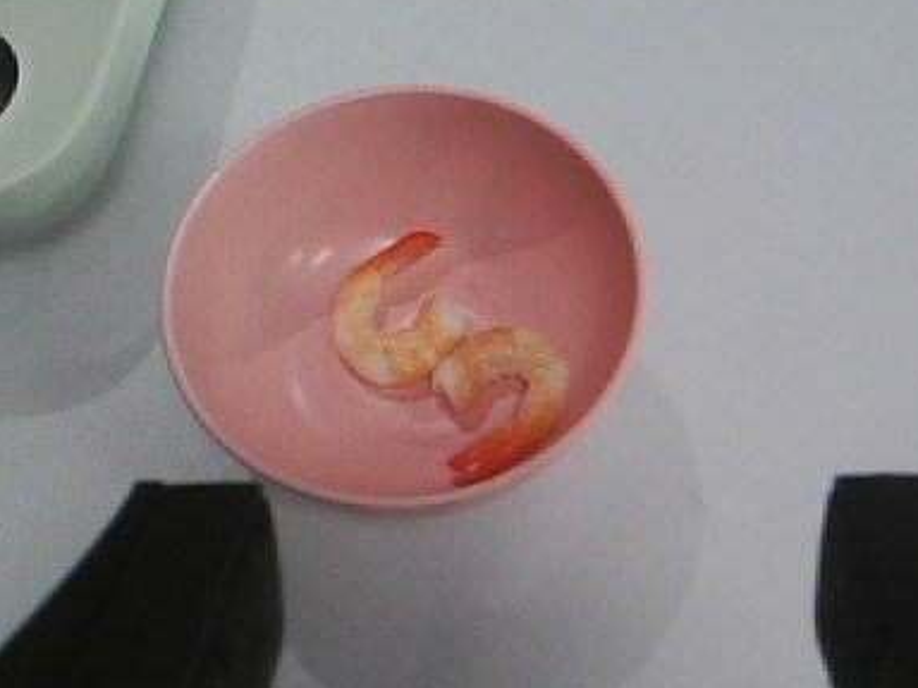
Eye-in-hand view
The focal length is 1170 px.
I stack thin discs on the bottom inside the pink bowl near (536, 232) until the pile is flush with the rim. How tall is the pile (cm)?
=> about 5.2 centimetres
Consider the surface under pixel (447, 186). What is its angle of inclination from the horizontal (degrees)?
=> about 62 deg
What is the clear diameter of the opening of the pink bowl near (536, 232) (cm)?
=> about 12.6 centimetres
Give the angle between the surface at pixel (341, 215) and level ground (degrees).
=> about 60 deg
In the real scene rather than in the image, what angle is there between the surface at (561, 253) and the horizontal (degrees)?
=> about 60 deg
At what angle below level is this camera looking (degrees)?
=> about 64 deg
